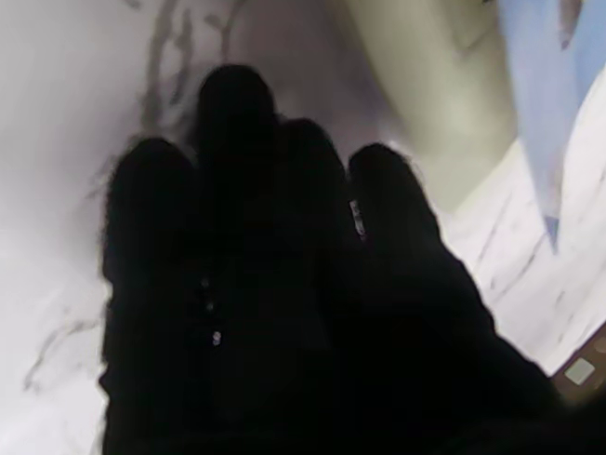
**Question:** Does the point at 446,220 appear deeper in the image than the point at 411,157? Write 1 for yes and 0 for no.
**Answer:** 1

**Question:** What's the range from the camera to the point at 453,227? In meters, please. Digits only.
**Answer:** 0.191

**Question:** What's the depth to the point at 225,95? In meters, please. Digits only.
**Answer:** 0.102

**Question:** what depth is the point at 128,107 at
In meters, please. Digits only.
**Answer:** 0.111

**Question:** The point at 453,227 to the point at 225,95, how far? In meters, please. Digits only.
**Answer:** 0.118

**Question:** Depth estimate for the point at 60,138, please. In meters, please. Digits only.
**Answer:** 0.108

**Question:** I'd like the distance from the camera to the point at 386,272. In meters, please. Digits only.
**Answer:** 0.084

